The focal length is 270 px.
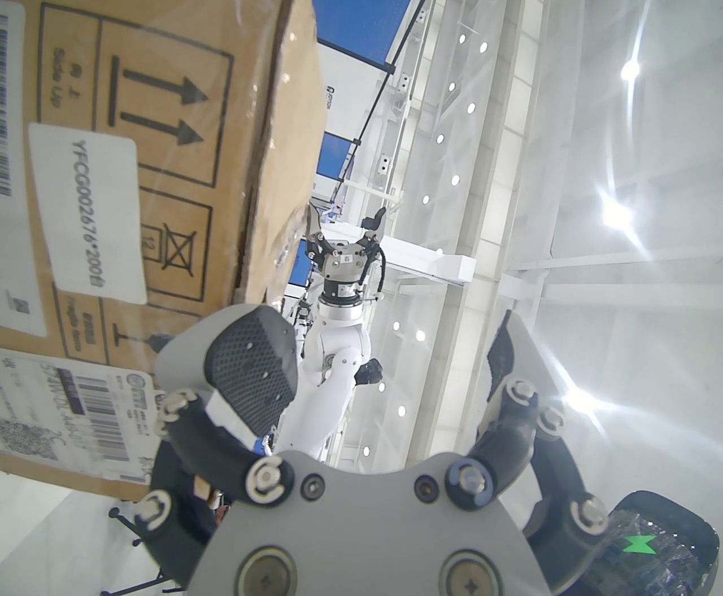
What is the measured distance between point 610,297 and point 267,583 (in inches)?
187.87

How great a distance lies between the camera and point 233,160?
0.237 feet

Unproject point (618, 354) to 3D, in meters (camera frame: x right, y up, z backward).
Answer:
(3.230, -0.742, -3.345)

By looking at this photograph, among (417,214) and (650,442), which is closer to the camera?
(650,442)

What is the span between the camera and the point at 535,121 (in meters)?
4.84

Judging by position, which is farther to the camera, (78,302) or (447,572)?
(78,302)

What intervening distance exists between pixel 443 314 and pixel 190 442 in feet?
19.64

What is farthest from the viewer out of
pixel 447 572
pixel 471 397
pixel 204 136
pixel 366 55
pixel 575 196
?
pixel 471 397

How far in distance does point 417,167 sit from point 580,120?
10.637 ft

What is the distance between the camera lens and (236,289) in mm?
96

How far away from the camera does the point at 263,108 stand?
0.230 ft

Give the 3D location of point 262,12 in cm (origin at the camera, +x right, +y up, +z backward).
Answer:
(-2.5, 6.5, -5.7)

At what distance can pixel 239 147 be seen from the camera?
71 millimetres

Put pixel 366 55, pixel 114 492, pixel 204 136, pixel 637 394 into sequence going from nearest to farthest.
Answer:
pixel 204 136 < pixel 114 492 < pixel 366 55 < pixel 637 394

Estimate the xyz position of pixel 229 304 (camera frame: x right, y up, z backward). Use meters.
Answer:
(-0.050, -0.002, -0.094)

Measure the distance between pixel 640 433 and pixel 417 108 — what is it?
7.17 meters

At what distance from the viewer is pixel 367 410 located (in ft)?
22.35

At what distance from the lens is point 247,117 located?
68 mm

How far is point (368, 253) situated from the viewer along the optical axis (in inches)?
16.30

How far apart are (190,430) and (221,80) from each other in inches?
3.52

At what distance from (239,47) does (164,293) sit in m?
0.07

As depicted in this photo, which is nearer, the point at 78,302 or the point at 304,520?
the point at 304,520

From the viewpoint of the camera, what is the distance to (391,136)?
6.04 meters
